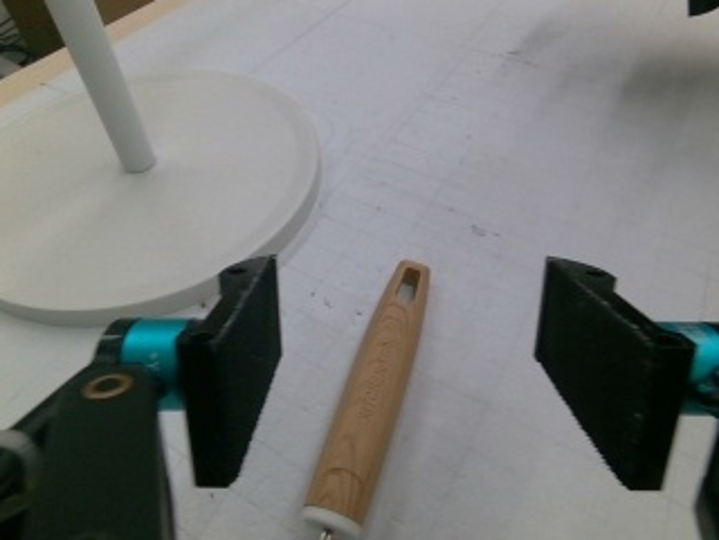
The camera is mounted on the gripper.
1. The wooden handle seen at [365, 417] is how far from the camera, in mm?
The wooden handle seen at [365, 417] sits about 181 millimetres away.
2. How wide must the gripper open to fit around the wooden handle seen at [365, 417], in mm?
Something like 22 millimetres.
